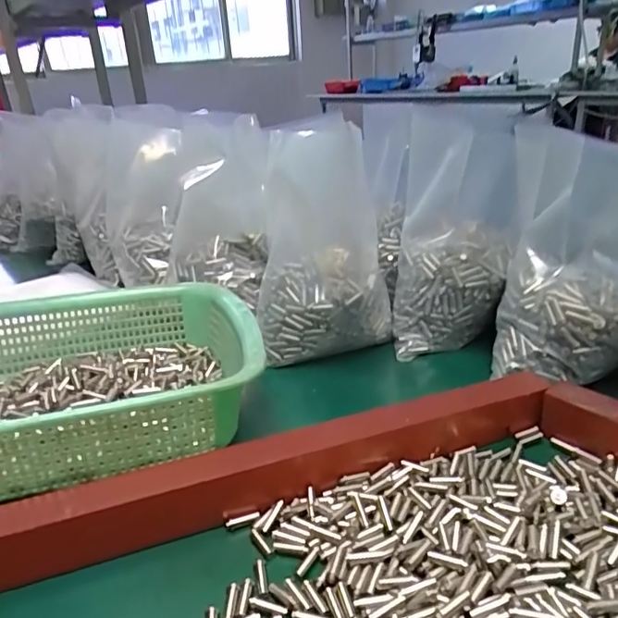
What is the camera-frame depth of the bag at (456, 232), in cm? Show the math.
Edge pixels: (472, 104), (447, 351)
True size parallel to the image plane ≈ 24.2 cm
Apparent size = √((472 - 447)² + (351 - 104)²) = 248 px
Focal length ≈ 530 px
Depth = focal length · true size / apparent size = 530 · 24.2 / 248 = 51.7 cm
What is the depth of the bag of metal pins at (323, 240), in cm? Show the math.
Edge pixels: (291, 122), (331, 354)
True size parallel to the image plane ≈ 23.0 cm
Apparent size = √((331 - 291)² + (354 - 122)²) = 235 px
Depth = focal length · true size / apparent size = 530 · 23.0 / 235 = 51.9 cm
